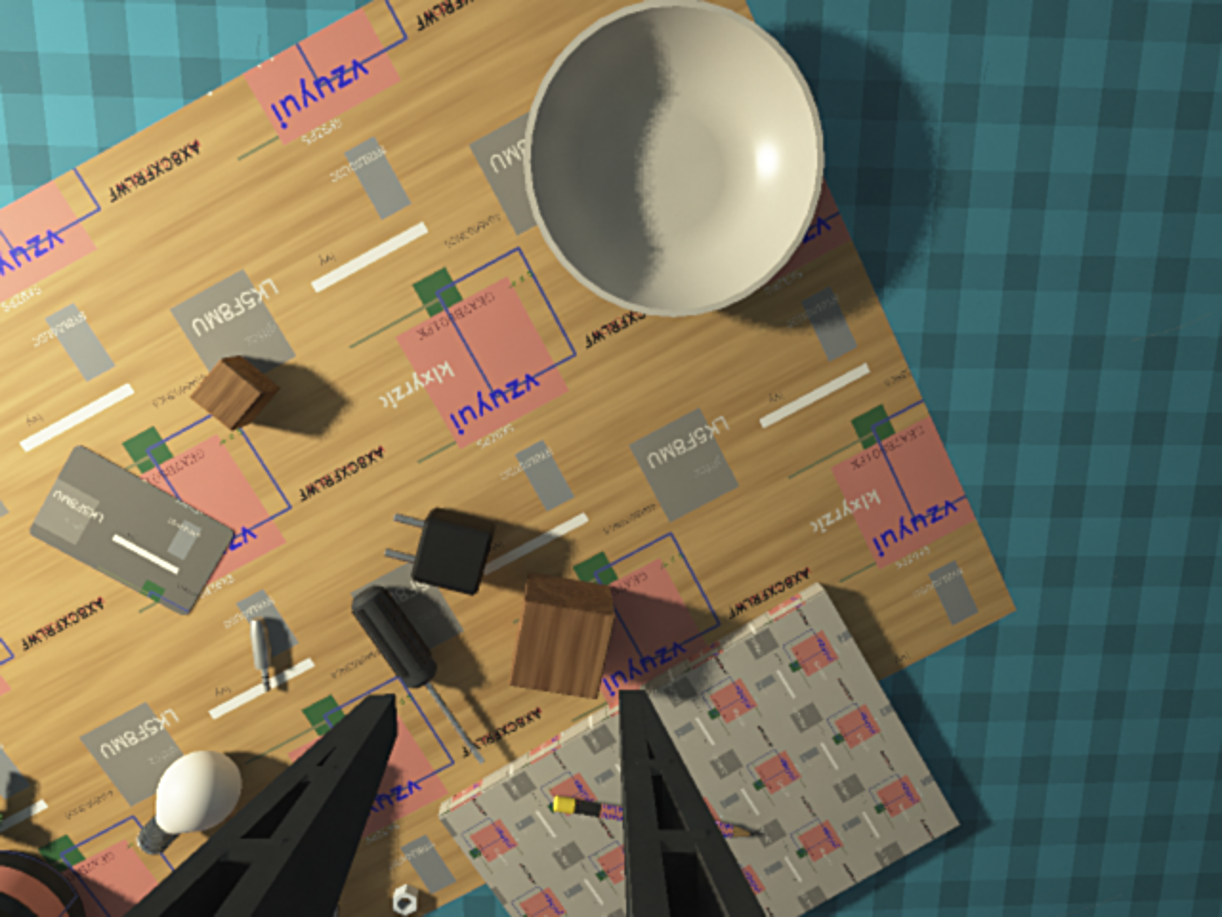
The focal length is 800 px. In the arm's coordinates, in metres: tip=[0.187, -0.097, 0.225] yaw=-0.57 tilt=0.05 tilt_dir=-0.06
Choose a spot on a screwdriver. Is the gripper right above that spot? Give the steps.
Screwdriver: at (401, 648)
Where the gripper would land: (544, 425)
Offset right in the picture ≈ -0.075 m
Offset up in the picture ≈ -0.109 m
Picture right, in the arm's axes = (cos(yaw), sin(yaw)) = (cos(-0.57), sin(-0.57)) = (0.842, -0.540)
Picture up, in the arm's axes = (-sin(yaw), cos(yaw)) = (0.540, 0.842)
Move = offset right × picture right + offset up × picture up = -0.075 × (0.842, -0.540) + (-0.109) × (0.540, 0.842) = (-0.122, -0.051) m
New position = tip + move = (0.187, -0.097) + (-0.122, -0.051) = (0.065, -0.148) m
Length of the move = √((-0.122)² + (-0.051)²) = 0.132 m
Lined up (within 0.02 m)? 0.132 ≥ 0.02, so no
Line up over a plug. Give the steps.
Plug: at (447, 549)
Where the gripper would land: (544, 425)
Offset right in the picture ≈ -0.048 m
Offset up in the picture ≈ -0.056 m
Picture right, in the arm's axes = (cos(yaw), sin(yaw)) = (cos(-0.57), sin(-0.57)) = (0.842, -0.540)
Picture up, in the arm's axes = (-sin(yaw), cos(yaw)) = (0.540, 0.842)
Move = offset right × picture right + offset up × picture up = -0.048 × (0.842, -0.540) + (-0.056) × (0.540, 0.842) = (-0.071, -0.021) m
New position = tip + move = (0.187, -0.097) + (-0.071, -0.021) = (0.116, -0.118) m
Length of the move = √((-0.071)² + (-0.021)²) = 0.074 m
Lined up before moving (within 0.02 m)? 0.074 ≥ 0.02, so no
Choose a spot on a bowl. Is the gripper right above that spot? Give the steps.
Bowl: at (673, 157)
Where the gripper would land: (544, 425)
Offset right in the picture ≈ 0.065 m
Offset up in the picture ≈ 0.128 m
Picture right, in the arm's axes = (cos(yaw), sin(yaw)) = (cos(-0.57), sin(-0.57)) = (0.842, -0.540)
Picture up, in the arm's axes = (-sin(yaw), cos(yaw)) = (0.540, 0.842)
Move = offset right × picture right + offset up × picture up = 0.065 × (0.842, -0.540) + 0.128 × (0.540, 0.842) = (0.124, 0.073) m
New position = tip + move = (0.187, -0.097) + (0.124, 0.073) = (0.311, -0.024) m
Length of the move = √(0.124² + 0.073²) = 0.144 m
Lined up (within 0.02 m)? 0.144 ≥ 0.02, so no
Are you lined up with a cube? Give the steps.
Cube: at (562, 637)
Where the gripper would land: (544, 425)
Offset right in the picture ≈ 0.007 m
Offset up in the picture ≈ -0.096 m
Picture right, in the arm's axes = (cos(yaw), sin(yaw)) = (cos(-0.57), sin(-0.57)) = (0.842, -0.540)
Picture up, in the arm's axes = (-sin(yaw), cos(yaw)) = (0.540, 0.842)
Move = offset right × picture right + offset up × picture up = 0.007 × (0.842, -0.540) + (-0.096) × (0.540, 0.842) = (-0.046, -0.085) m
New position = tip + move = (0.187, -0.097) + (-0.046, -0.085) = (0.141, -0.182) m
Length of the move = √((-0.046)² + (-0.085)²) = 0.097 m
Lined up (within 0.02 m)? 0.097 ≥ 0.02, so no
